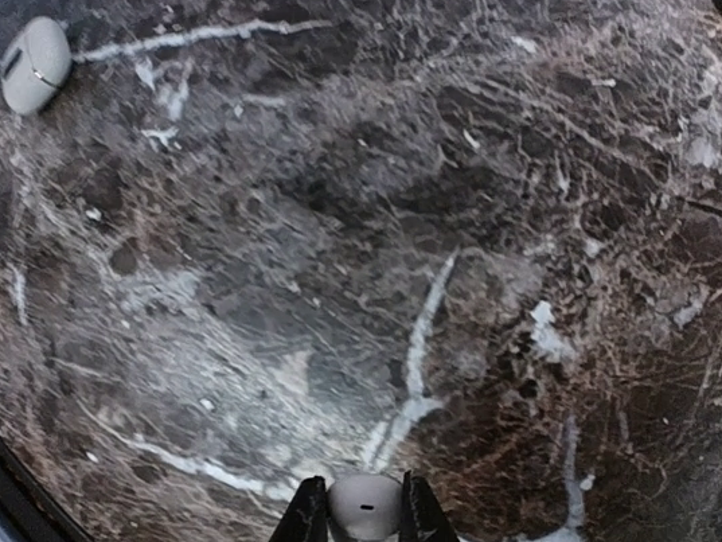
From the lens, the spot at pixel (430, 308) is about 13.6 cm away.
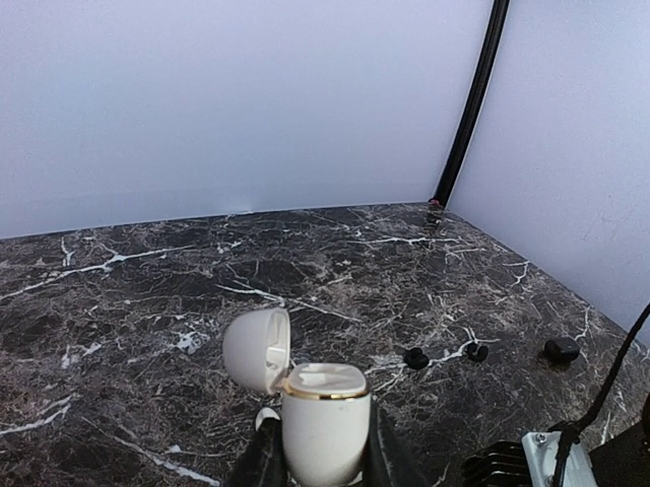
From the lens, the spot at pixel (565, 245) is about 66.4 cm away.
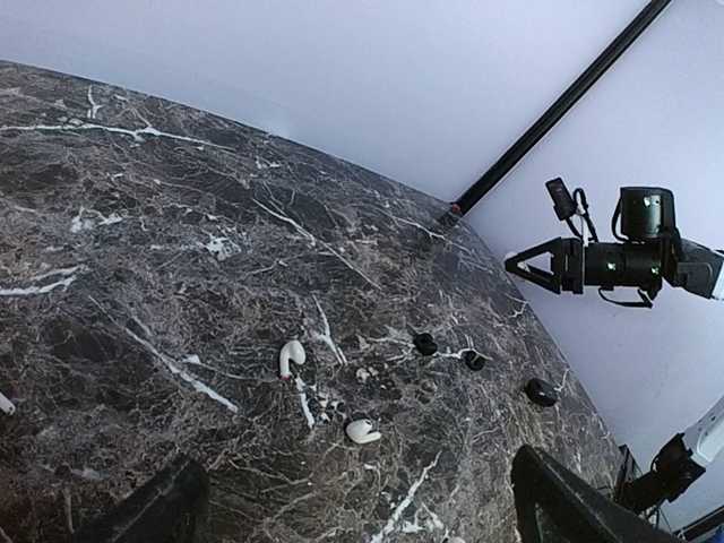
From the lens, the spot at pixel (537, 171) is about 87.0 cm away.
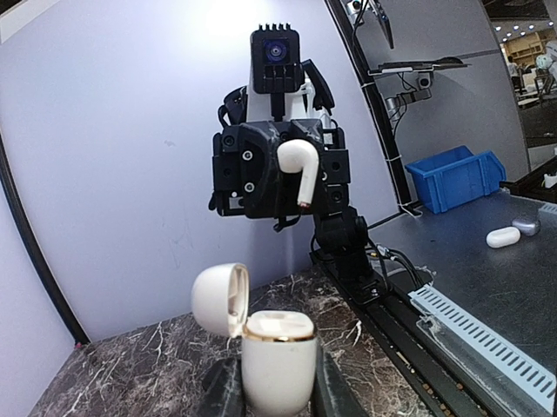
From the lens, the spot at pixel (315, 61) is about 67.5 cm away.
